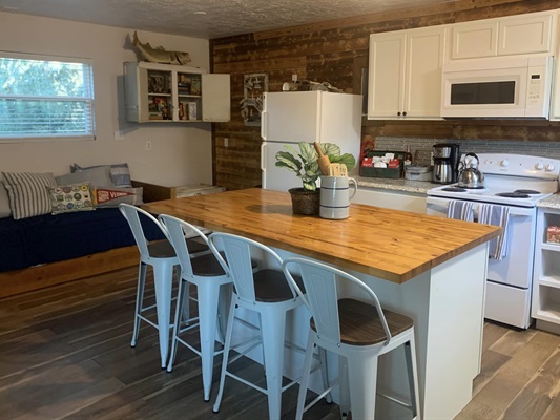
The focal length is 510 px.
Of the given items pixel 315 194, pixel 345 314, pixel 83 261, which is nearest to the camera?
pixel 345 314

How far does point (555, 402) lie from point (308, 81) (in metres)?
3.33

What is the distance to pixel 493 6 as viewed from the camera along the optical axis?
12.6 ft

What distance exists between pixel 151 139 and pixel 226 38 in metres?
1.48

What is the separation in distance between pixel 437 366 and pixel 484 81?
7.56ft

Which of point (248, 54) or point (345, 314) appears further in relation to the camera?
point (248, 54)

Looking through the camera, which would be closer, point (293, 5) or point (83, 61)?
point (293, 5)

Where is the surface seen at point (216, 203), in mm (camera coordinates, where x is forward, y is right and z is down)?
(2941, -366, -40)

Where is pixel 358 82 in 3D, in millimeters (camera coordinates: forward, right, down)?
(4750, 740, -1199)

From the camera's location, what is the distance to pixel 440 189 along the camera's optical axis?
148 inches

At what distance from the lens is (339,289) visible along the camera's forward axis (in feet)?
7.56

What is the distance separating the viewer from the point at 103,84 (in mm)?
5267

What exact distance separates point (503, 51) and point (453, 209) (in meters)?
1.18

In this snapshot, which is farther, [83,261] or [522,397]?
[83,261]

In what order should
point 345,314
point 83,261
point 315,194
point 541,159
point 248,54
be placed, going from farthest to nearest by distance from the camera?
point 248,54
point 83,261
point 541,159
point 315,194
point 345,314

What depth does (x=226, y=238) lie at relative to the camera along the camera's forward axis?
6.88 ft

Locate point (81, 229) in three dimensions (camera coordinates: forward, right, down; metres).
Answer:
(4.32, -1.69, 0.17)

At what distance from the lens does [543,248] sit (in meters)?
3.28

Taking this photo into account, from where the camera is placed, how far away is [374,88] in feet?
14.4

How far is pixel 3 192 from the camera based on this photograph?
4.34 metres

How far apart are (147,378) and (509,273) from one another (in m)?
2.38

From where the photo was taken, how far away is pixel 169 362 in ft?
9.29

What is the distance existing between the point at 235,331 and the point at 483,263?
1.41m
